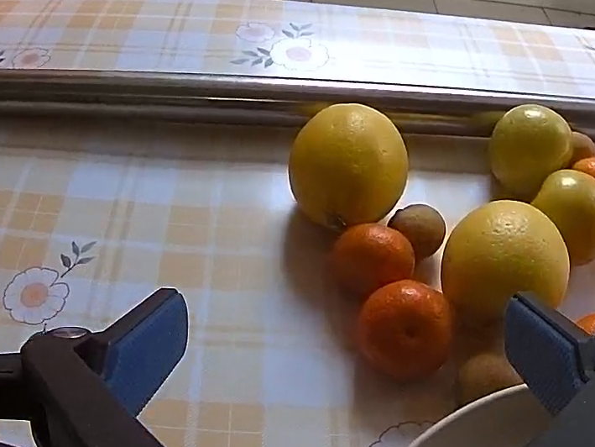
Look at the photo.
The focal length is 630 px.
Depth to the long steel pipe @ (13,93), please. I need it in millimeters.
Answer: About 323 mm
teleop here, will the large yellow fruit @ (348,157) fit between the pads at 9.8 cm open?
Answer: Yes
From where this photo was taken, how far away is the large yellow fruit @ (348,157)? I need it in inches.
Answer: About 10.9 in
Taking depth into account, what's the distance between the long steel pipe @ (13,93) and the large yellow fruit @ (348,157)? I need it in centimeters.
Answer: About 20.0 cm
